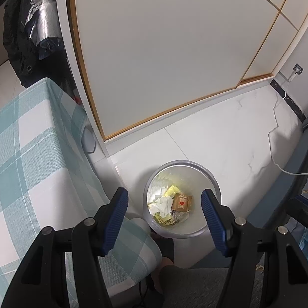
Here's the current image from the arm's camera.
[INFO] the brown packet at column 182, row 202 est. width: 7 centimeters
[INFO] closer to camera (the round grey bin at column 210, row 181 vs the brown packet at column 182, row 202): the round grey bin
